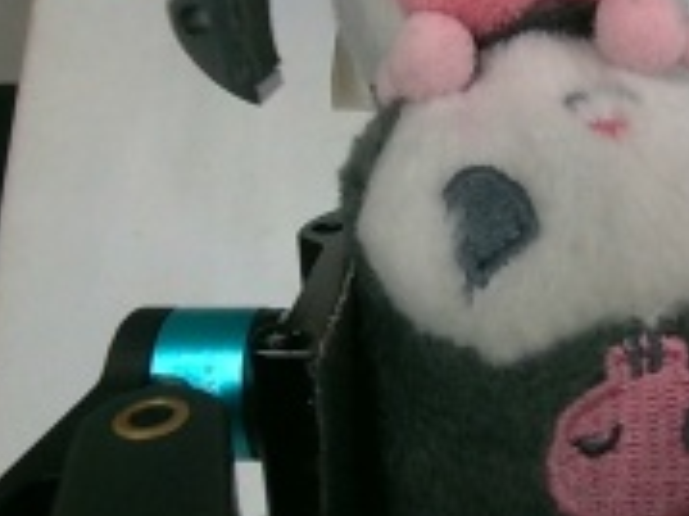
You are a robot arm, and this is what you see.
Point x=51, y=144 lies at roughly 12.2 inches from the camera.
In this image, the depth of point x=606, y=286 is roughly 2.3 inches.
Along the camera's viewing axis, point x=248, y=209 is 11.3 inches out.
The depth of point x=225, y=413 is 2.7 inches.
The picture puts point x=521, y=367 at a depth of 2.4 inches.
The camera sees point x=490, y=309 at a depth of 2.4 inches.
